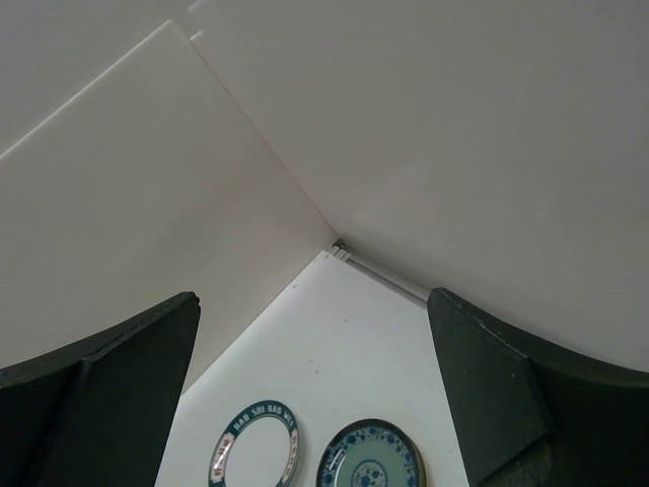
Question: How far are the point at column 405, row 408 and the point at column 241, row 26 from each other?
(a) 28 cm (b) 58 cm
Answer: b

Question: Find the distance between the point at column 163, row 95 and the camera.
(a) 99 cm (b) 142 cm (c) 69 cm
Answer: c

Question: Is the point at column 464, row 76 in front of the point at column 85, row 51, as seen from the camera?
(a) No (b) Yes
Answer: b

Question: Please estimate how far the point at column 163, row 95 lies from the point at column 464, row 76.
(a) 55 cm (b) 25 cm
Answer: a

Question: Give me the range from the camera to the point at column 405, row 408.
(a) 116 cm (b) 231 cm (c) 29 cm (d) 58 cm
Answer: d

Question: Taking depth into account, what's the distance between the point at column 415, row 419 and the point at column 322, row 123?
(a) 24 cm (b) 44 cm (c) 152 cm (d) 82 cm
Answer: b

Question: depth of the point at column 415, row 419
(a) 56 cm (b) 31 cm
Answer: a

